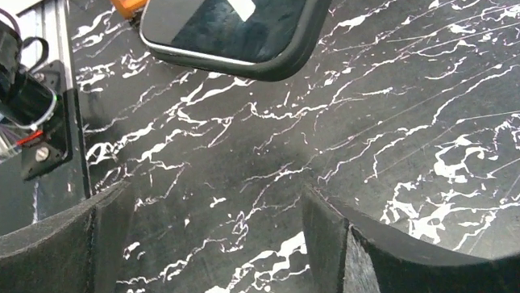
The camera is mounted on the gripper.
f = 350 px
Distance from the claw tips to the black case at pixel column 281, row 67 is estimated at 0.06 m.
Centering the tool tip on the phone calls for a sideways translation of 0.01 m right.
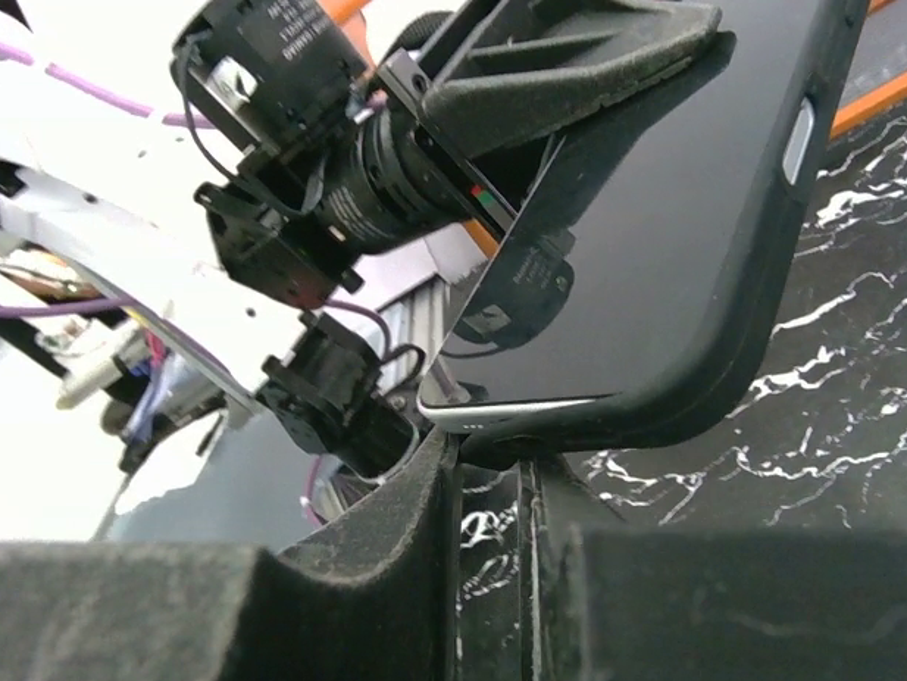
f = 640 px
Distance from the claw tips to the black phone case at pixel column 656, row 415 is estimated at 0.07 m.
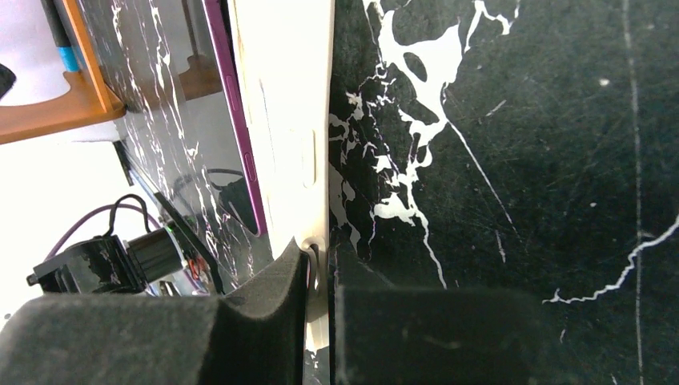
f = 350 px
Distance from the claw tips to the cream phone case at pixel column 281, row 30 is estimated at 0.08 m.
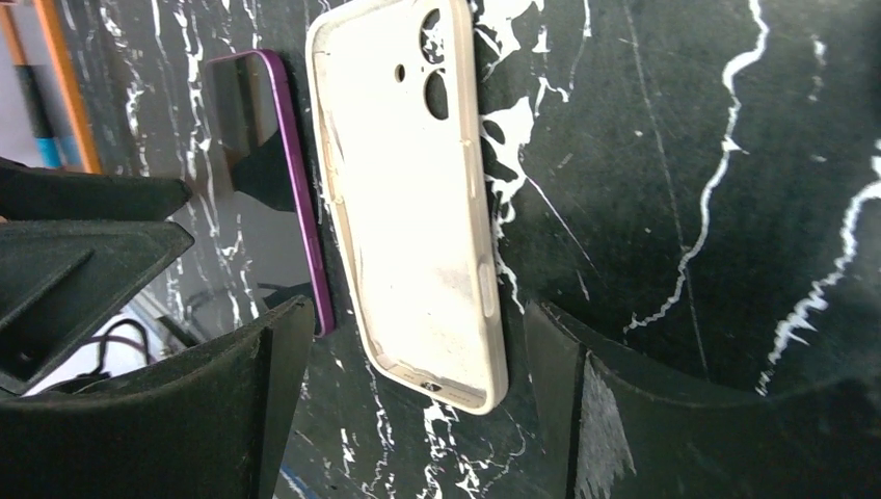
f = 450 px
Distance from the claw tips to the cream phone case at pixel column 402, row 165 is estimated at 0.05 m.
